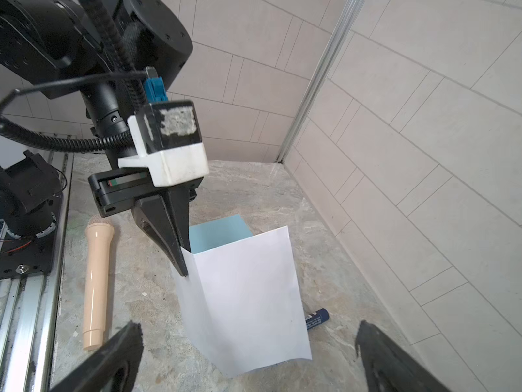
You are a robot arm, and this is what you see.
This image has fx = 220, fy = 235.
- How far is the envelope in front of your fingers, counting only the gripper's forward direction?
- approximately 0.075 metres
